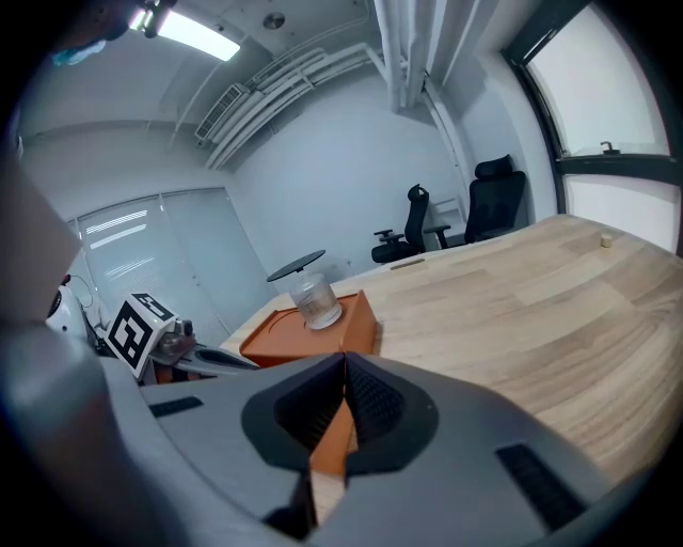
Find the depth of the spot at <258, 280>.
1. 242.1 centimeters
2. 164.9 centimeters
1.
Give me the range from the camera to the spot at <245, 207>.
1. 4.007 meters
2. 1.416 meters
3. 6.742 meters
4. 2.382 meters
4.
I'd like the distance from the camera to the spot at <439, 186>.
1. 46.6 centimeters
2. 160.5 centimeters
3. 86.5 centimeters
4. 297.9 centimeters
2.
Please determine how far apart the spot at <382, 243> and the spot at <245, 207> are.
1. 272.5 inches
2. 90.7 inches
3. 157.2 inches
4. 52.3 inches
2.
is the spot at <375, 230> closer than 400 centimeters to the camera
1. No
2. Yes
2.
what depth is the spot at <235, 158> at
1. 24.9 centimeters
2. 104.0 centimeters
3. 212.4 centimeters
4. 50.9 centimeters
3.
